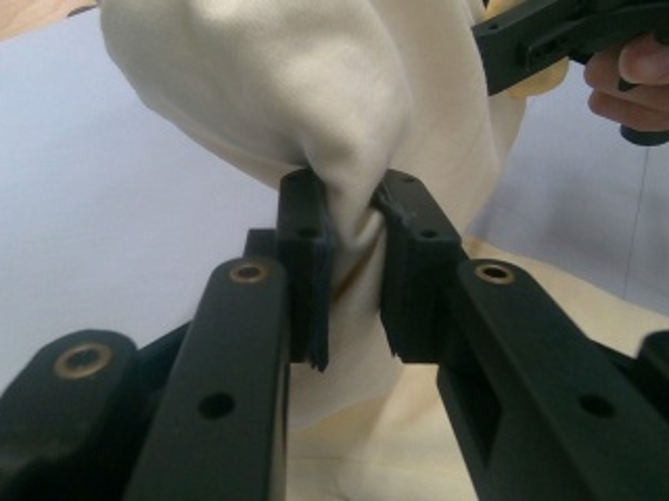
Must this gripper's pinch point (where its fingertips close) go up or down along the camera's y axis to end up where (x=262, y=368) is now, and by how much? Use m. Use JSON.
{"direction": "down", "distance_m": 0.019}

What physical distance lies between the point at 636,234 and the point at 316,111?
0.892 feet

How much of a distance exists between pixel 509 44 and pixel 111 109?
0.218 meters

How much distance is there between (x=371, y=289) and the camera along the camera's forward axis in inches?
4.03

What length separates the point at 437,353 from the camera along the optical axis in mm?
89

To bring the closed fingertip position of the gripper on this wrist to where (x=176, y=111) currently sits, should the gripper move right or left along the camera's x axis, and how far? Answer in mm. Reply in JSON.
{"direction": "left", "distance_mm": 38}

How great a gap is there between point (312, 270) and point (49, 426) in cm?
4.7

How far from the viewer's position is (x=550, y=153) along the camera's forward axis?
12.68 inches

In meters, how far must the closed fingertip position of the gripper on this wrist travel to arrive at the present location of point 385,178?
0.017

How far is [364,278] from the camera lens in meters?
0.102

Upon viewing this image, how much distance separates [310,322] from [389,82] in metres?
0.058

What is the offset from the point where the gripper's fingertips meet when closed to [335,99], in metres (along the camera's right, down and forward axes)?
(0.000, -0.027, -0.012)

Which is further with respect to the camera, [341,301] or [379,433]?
[379,433]

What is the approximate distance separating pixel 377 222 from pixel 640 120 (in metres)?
0.197

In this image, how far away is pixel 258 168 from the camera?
0.388ft

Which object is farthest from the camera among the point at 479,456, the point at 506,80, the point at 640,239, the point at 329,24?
the point at 640,239

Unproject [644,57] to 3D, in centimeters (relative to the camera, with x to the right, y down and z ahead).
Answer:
(10.7, -6.7, 16.0)

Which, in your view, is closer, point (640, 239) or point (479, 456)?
point (479, 456)

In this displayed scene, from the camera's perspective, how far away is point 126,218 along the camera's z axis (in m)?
0.215

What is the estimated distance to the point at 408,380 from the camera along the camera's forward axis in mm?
176

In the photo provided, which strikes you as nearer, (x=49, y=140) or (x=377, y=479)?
(x=377, y=479)

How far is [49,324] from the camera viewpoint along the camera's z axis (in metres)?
0.176

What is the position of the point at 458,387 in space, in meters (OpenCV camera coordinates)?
(0.021, 0.023, 0.078)

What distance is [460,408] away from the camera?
7.6cm

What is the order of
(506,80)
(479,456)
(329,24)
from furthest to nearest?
(506,80) → (329,24) → (479,456)

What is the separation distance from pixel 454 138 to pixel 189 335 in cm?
10.5

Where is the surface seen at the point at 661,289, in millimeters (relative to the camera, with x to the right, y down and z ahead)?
(184, 22, 261)
